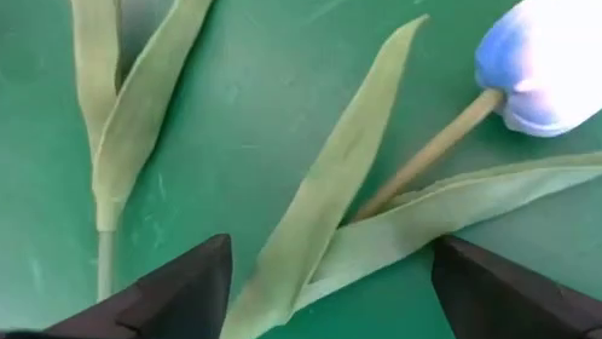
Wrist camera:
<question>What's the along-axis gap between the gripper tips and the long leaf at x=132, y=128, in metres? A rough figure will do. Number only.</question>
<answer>0.02</answer>
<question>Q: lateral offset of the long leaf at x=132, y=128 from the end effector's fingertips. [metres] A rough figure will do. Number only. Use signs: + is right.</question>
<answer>-0.06</answer>
